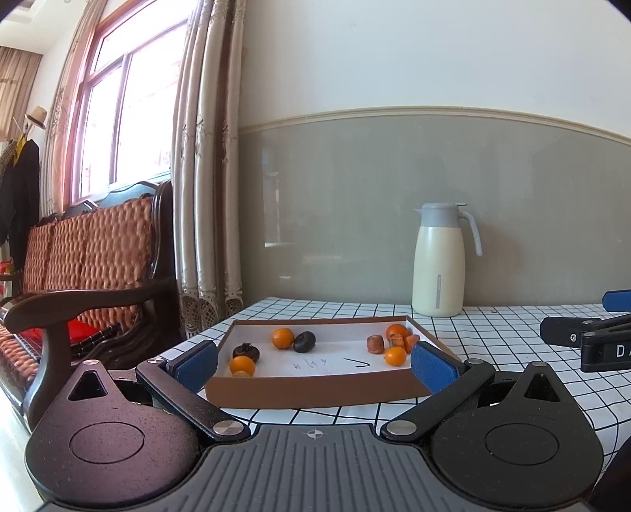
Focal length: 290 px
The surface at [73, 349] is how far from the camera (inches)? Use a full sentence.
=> Seen from the camera, the surface at [73, 349] lies at a depth of 25 in.
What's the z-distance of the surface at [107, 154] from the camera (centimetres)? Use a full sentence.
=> The camera sees the surface at [107, 154] at a depth of 136 cm.
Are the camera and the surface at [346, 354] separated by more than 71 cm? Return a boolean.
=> false
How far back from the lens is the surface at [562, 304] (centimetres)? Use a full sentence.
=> The distance from the camera to the surface at [562, 304] is 67 cm.
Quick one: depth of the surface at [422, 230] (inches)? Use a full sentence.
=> The surface at [422, 230] is at a depth of 27 in.
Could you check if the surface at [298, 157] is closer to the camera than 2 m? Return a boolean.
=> true
